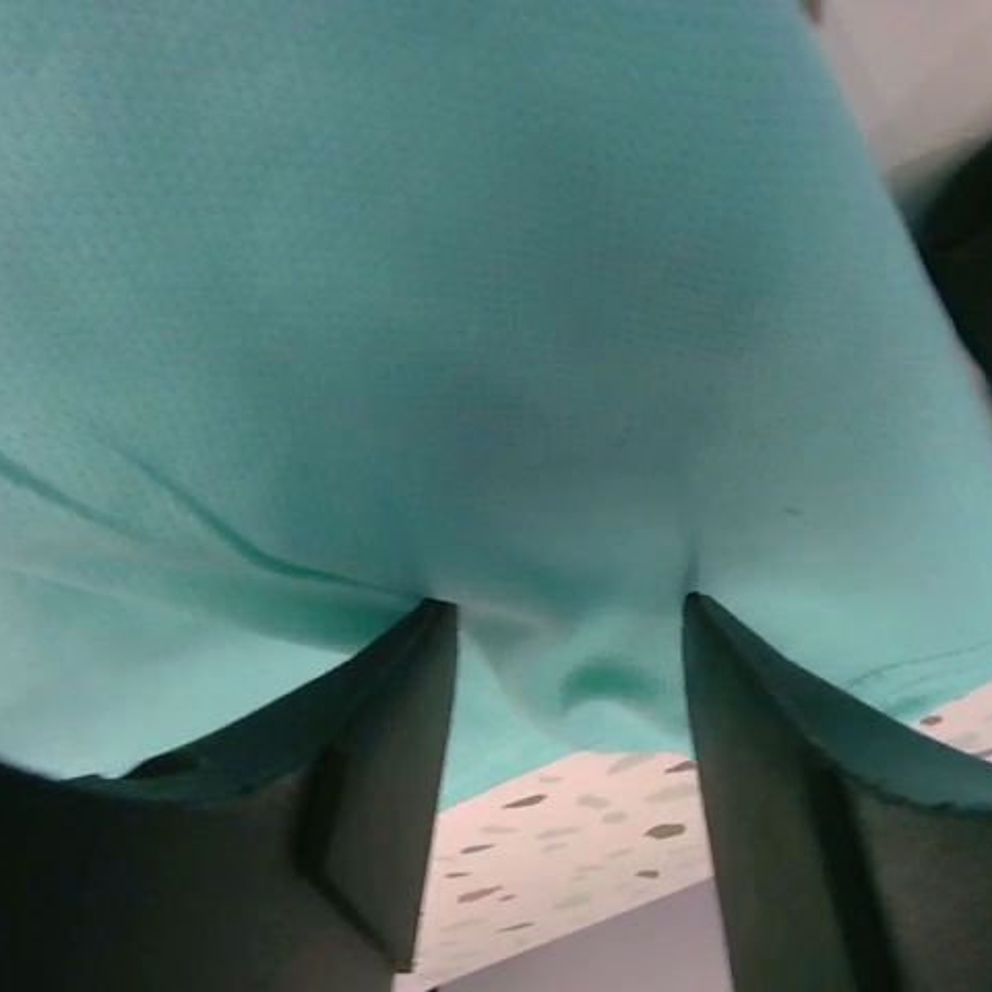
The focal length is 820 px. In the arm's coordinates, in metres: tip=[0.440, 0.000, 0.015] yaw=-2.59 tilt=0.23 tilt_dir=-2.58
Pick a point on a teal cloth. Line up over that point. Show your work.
Teal cloth: pixel (323, 315)
Spot straight below the gripper: (564, 606)
Offset right in the picture ≈ -0.028 m
Offset up in the picture ≈ 0.070 m
Picture right, in the arm's axes = (cos(yaw), sin(yaw)) = (cos(-2.59), sin(-2.59)) = (-0.852, -0.524)
Picture up, in the arm's axes = (-sin(yaw), cos(yaw)) = (0.524, -0.852)
Move = offset right * picture right + offset up * picture up = -0.028 * (-0.852, -0.524) + 0.070 * (0.524, -0.852) = (0.061, -0.045) m
Goal = tip + move = (0.440, 0.000) + (0.061, -0.045) = (0.501, -0.045) m
Length of the move = sqrt(0.061^2 + (-0.045)^2) = 0.076 m
Lined up before moving (within 0.02 m)? 0.076 >= 0.02, so no
